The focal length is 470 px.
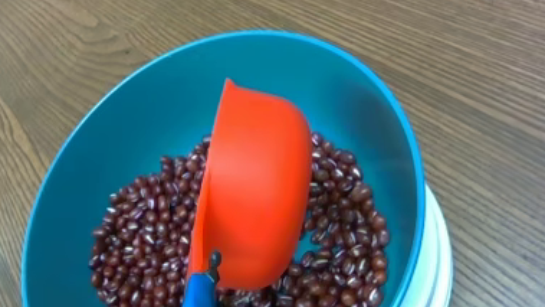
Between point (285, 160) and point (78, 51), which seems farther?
point (78, 51)

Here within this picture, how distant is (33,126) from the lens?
397 mm

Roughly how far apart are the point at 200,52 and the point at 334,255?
11.1cm

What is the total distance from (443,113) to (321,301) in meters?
0.145

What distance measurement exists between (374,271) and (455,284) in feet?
0.208

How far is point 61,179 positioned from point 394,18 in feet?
0.789

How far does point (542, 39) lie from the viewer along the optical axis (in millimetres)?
290

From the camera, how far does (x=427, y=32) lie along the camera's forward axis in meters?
0.317

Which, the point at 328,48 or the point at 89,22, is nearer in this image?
the point at 328,48

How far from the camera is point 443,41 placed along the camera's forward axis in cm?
31.0

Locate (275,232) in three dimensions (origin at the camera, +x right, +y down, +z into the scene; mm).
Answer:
(0, 20, 119)

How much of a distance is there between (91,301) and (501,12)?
289 millimetres

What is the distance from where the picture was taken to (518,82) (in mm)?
280

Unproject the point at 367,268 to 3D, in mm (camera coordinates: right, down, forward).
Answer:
(38, 47, 196)

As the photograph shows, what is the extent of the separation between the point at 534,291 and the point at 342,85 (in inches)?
5.07

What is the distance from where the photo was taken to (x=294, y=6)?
0.368 meters

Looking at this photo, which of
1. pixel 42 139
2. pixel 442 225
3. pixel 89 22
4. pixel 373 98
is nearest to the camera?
pixel 373 98

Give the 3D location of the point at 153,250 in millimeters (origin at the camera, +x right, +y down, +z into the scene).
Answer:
(-60, 48, 226)

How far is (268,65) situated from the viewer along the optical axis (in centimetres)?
22.0

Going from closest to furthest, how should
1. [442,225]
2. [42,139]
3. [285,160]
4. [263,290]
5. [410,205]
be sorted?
[285,160] < [410,205] < [263,290] < [442,225] < [42,139]

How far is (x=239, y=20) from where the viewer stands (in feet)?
1.247

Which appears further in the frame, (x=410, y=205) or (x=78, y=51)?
(x=78, y=51)

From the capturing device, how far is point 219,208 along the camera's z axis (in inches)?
4.49
